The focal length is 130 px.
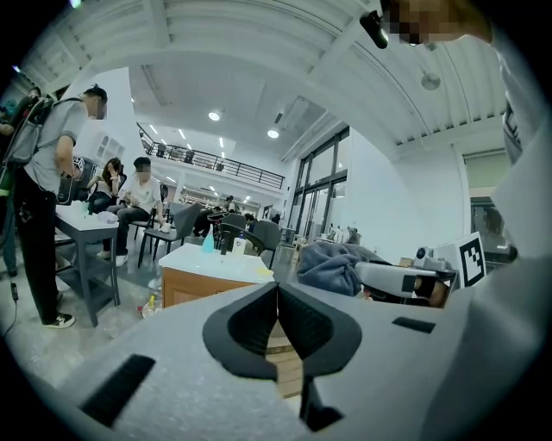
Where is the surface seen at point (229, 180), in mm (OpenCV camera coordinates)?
(-2219, -1821, 5799)

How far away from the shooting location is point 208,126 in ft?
15.428

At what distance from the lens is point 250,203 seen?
641.0 cm

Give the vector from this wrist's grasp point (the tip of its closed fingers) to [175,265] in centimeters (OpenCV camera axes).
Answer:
(-50.2, 17.5, 41.1)

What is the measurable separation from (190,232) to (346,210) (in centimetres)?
301.4

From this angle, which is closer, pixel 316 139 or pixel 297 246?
pixel 297 246

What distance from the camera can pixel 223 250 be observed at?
904 mm

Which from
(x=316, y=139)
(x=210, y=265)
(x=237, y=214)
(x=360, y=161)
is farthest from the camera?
(x=316, y=139)

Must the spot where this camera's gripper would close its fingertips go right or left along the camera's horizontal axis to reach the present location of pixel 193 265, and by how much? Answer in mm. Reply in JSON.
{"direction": "left", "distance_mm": 438}

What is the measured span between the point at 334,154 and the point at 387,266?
193.36 inches

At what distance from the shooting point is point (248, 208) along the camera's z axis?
252.44 inches

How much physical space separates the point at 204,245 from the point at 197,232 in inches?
118.41

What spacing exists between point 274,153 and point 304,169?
191.8 centimetres

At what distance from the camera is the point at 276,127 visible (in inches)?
194.11

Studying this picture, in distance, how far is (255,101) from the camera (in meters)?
3.691

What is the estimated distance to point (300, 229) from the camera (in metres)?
5.024

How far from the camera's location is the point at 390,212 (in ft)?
6.000

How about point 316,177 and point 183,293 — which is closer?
point 183,293

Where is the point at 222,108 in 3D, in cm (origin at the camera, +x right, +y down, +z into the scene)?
(-214.7, -435.2, 395.4)

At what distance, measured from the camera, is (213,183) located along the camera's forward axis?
5676mm

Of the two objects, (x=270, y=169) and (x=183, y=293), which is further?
(x=270, y=169)

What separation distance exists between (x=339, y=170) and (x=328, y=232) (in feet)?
6.477

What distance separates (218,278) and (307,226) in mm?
4269

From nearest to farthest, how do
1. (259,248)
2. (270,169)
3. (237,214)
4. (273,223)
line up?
1. (259,248)
2. (273,223)
3. (237,214)
4. (270,169)

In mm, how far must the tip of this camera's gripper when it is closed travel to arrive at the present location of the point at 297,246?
2988

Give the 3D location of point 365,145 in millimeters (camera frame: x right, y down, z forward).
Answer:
(2101, -1746, 2517)

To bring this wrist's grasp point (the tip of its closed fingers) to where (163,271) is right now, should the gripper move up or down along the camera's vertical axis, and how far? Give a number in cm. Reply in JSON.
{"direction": "down", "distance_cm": 20.9}
